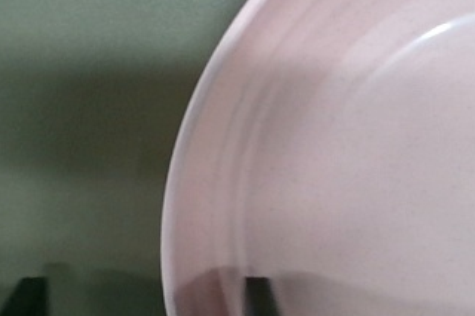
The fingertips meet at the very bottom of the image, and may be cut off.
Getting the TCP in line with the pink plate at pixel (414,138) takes 7 centimetres to the right and 5 centimetres up.
